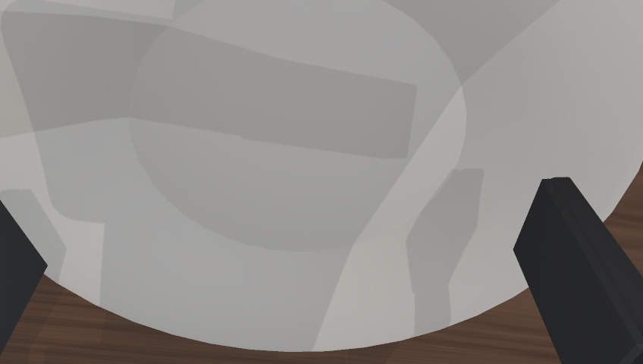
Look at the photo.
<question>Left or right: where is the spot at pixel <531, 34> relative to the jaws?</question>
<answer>right</answer>
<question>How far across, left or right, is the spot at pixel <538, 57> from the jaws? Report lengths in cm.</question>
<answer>right by 5.1 cm</answer>
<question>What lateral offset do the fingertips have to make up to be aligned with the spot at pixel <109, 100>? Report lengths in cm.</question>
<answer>left by 3.6 cm</answer>
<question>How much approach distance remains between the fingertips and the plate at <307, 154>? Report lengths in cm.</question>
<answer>2.5 cm</answer>
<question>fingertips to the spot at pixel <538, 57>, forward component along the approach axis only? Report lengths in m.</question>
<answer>0.016 m</answer>
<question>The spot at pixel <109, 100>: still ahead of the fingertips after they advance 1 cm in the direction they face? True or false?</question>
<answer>true</answer>
